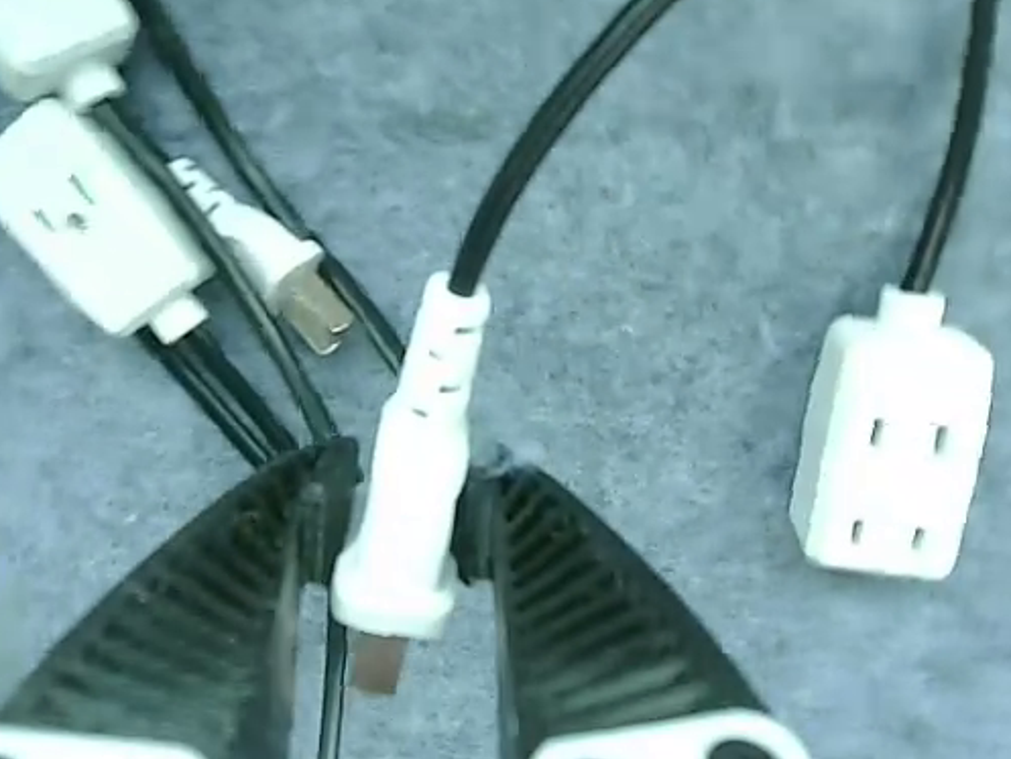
the depth at the white two-prong plug located at <399, 519>, in millimeters? -> 116
For this image, determine the depth of the white outlet socket located at <885, 428>. [millimeters] -> 178
Could you work out the distance between the white outlet socket located at <885, 428> and the white two-prong plug located at <399, 519>, in millimeters? -> 110
Length of the white outlet socket located at <885, 428>, in millimeters? -> 57
